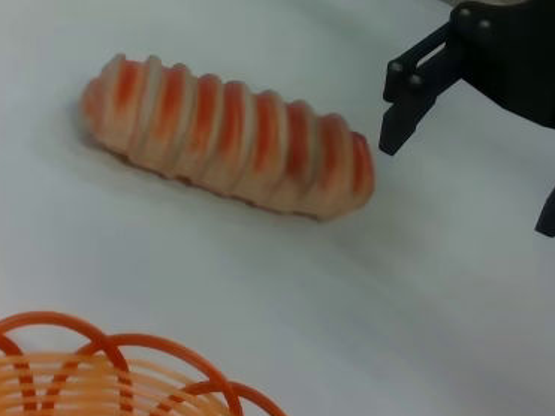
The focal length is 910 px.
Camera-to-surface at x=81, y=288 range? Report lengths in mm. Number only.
329
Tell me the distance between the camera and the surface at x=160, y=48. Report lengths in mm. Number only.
492
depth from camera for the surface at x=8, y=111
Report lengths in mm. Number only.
389
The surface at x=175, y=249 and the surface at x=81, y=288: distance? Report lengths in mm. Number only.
52
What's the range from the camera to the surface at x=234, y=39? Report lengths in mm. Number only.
542
